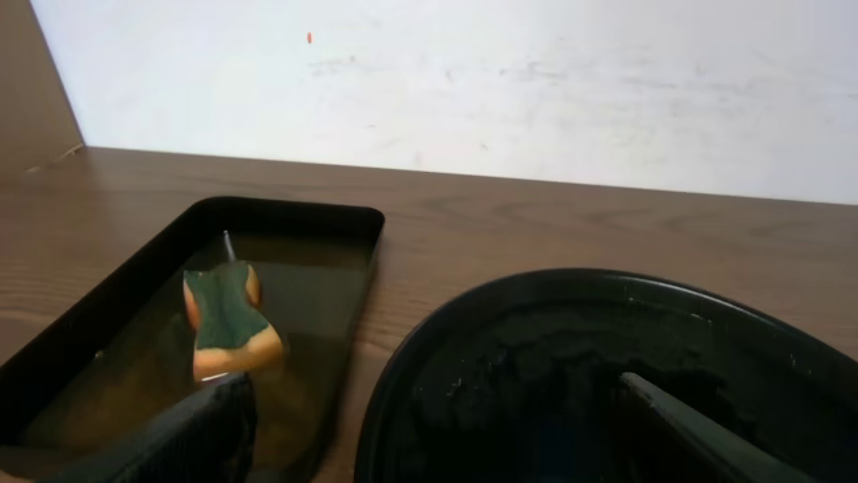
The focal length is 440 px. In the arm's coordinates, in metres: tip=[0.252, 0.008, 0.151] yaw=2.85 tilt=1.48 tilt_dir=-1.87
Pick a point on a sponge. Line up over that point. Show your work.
Sponge: at (227, 315)
Going straight down, the gripper lands: below the picture
Gap right in the picture ≈ -0.136 m
Gap up in the picture ≈ 0.170 m
Picture right, in the arm's axes = (cos(yaw), sin(yaw)) = (cos(2.85), sin(2.85)) = (-0.958, 0.287)
Picture up, in the arm's axes = (-sin(yaw), cos(yaw)) = (-0.287, -0.958)
Move = gap right × picture right + gap up × picture up = -0.136 × (-0.958, 0.287) + 0.170 × (-0.287, -0.958) = (0.081, -0.202) m
Goal = tip + move = (0.252, 0.008) + (0.081, -0.202) = (0.333, -0.194) m
Length of the move = √(0.081² + (-0.202)²) = 0.218 m
Lined up before moving (within 0.02 m)? 0.218 ≥ 0.02, so no
